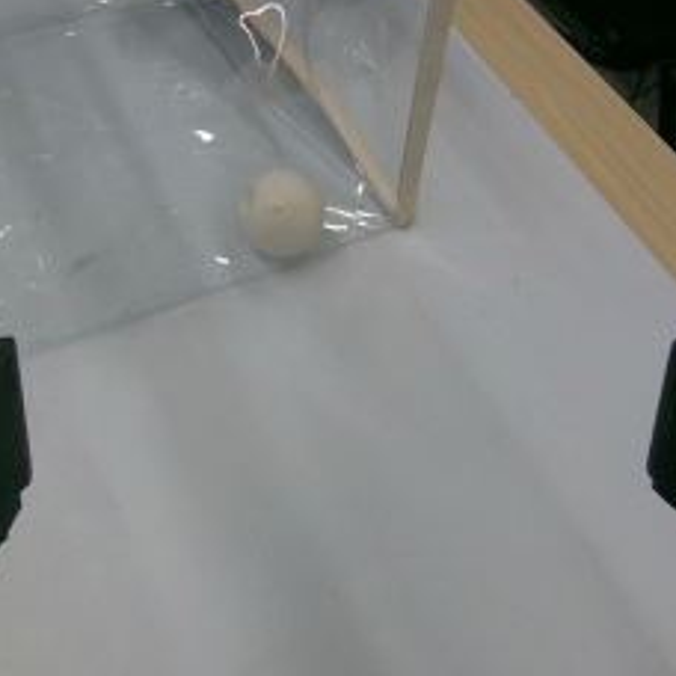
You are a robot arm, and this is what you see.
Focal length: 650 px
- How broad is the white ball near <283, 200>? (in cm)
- 3.7 cm
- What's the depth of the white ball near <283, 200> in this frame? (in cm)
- Maybe 28.3 cm.
